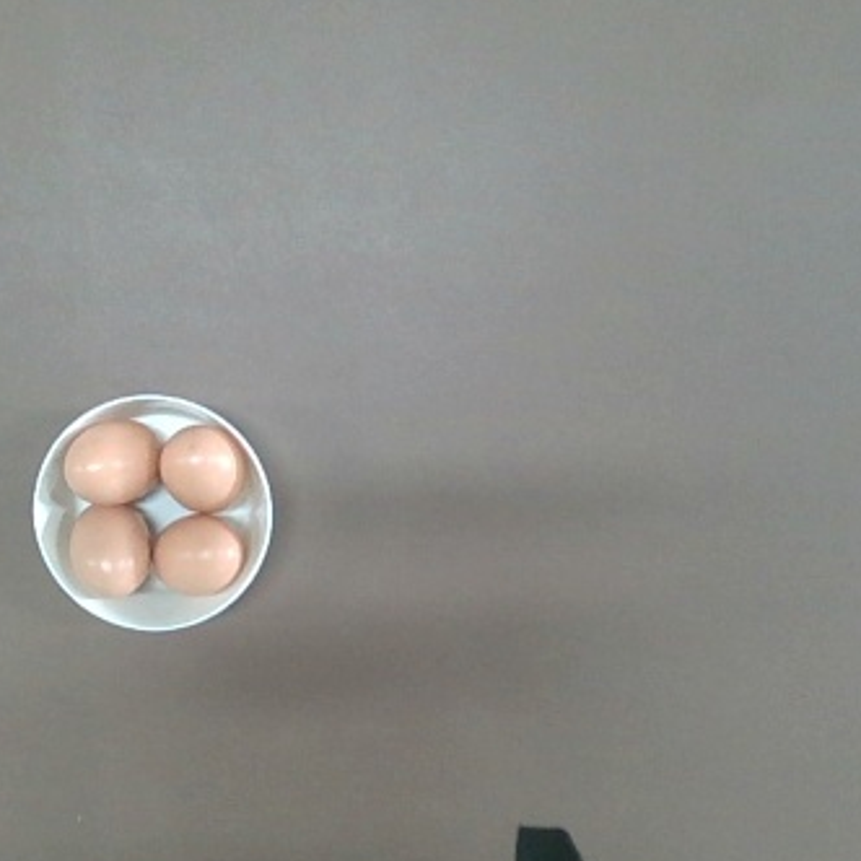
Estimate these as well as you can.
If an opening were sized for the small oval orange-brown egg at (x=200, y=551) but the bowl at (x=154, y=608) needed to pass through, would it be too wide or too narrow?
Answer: Too narrow
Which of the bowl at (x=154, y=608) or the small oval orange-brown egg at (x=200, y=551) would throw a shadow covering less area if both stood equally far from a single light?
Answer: The small oval orange-brown egg
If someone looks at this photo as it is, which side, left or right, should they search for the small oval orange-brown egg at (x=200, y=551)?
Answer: Left
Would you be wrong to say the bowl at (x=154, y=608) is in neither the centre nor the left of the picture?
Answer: Yes
